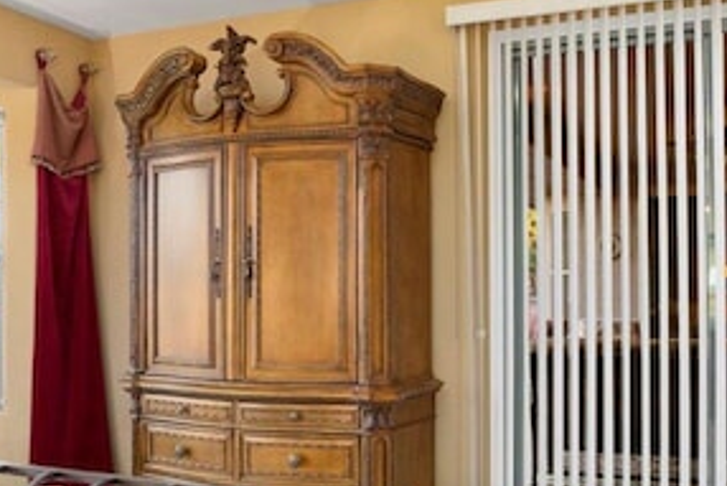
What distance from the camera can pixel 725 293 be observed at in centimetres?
333

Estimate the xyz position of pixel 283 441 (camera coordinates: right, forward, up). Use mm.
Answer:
(-361, 3652, -917)

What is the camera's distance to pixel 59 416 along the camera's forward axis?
4567 mm

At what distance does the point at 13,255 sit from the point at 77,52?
4.16 feet

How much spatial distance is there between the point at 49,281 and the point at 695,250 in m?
3.42

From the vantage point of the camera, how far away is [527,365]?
12.2 ft

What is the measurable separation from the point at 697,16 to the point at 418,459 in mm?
2379

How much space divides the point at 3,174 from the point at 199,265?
1.54 meters

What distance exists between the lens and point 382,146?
3620 mm

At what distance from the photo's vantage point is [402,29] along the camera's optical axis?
13.6 ft

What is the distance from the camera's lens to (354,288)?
3.60 m

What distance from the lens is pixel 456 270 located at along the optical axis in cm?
394

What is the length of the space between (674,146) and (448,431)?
173cm

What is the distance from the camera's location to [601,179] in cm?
360

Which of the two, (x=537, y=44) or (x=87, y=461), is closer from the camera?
(x=537, y=44)

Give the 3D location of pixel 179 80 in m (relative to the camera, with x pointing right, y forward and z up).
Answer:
(-0.89, 4.05, 0.79)

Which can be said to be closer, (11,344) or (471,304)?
(471,304)

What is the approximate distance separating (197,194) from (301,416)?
1197 mm

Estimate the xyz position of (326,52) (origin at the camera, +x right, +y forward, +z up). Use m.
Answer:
(-0.16, 3.67, 0.85)

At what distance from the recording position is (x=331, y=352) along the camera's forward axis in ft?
11.9
